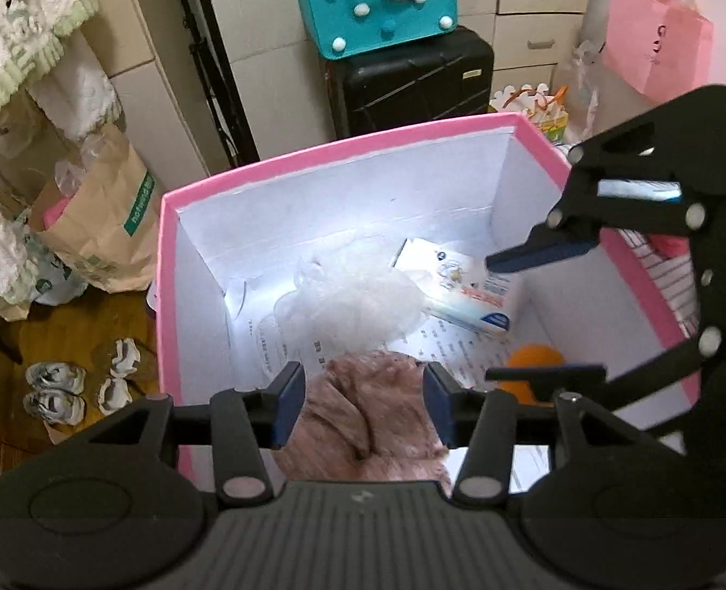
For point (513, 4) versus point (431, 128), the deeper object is point (513, 4).
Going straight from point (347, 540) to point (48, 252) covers 105 cm.
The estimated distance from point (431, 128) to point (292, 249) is 11 cm.
